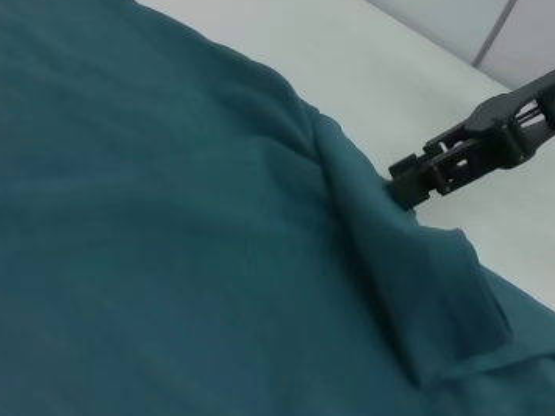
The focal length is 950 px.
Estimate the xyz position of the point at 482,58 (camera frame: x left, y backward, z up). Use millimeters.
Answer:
(-177, -809, 130)

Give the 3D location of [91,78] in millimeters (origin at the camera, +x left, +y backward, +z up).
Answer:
(99, -512, 69)

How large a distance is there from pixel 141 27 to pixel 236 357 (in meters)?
0.286

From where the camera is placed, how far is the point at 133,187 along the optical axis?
439mm

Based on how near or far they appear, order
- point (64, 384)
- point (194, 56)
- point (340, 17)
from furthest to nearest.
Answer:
point (340, 17)
point (194, 56)
point (64, 384)

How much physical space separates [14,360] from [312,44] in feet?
1.400

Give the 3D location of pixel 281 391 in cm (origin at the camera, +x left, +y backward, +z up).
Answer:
(-0.2, -36.6, -7.0)

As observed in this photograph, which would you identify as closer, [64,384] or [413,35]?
[64,384]

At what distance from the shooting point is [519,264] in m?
0.540

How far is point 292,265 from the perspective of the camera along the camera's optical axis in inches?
17.26

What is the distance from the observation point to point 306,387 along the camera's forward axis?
37.4 centimetres

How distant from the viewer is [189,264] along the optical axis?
1.342 feet

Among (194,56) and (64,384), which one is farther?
(194,56)

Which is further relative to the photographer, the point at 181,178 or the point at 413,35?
the point at 413,35

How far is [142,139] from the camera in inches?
18.87

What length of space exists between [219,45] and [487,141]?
0.204 meters

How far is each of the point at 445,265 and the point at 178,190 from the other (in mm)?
130

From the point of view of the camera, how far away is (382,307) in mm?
441

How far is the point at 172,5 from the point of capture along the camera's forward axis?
650mm

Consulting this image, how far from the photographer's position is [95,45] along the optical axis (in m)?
0.546

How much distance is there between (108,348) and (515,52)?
547mm

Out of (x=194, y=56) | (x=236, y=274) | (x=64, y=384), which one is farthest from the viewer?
(x=194, y=56)

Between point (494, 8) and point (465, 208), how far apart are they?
284 mm
